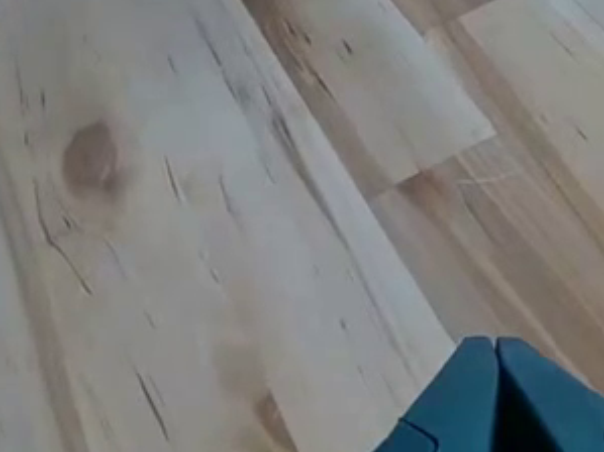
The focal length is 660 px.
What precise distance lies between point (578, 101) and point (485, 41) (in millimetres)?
38

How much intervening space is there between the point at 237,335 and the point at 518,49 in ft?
0.40

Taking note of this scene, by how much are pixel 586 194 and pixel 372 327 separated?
6.9 cm

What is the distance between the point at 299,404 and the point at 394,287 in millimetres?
38

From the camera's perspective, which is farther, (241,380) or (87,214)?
(87,214)

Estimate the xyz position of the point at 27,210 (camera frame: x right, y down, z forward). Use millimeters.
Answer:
(-78, -4, 212)

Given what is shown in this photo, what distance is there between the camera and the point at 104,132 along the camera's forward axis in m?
0.22

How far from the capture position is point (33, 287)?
0.20 m

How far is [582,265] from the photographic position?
0.517 ft

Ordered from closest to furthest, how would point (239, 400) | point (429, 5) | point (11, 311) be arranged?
point (239, 400) → point (11, 311) → point (429, 5)

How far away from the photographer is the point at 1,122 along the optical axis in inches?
9.31

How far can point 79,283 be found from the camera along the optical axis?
194 millimetres

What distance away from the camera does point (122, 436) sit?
166 millimetres

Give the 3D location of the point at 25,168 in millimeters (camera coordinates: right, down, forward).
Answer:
(-83, -17, 222)

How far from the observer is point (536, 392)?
78 millimetres

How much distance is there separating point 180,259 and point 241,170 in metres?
0.03

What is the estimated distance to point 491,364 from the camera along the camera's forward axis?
0.09 metres

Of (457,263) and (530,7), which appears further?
(530,7)

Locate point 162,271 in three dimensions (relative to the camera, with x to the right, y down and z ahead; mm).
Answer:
(-36, 13, 189)

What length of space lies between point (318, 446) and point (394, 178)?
0.08 meters

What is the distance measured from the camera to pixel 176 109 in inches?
8.71

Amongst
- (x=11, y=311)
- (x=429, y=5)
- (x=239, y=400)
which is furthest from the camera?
(x=429, y=5)

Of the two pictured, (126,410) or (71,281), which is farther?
(71,281)
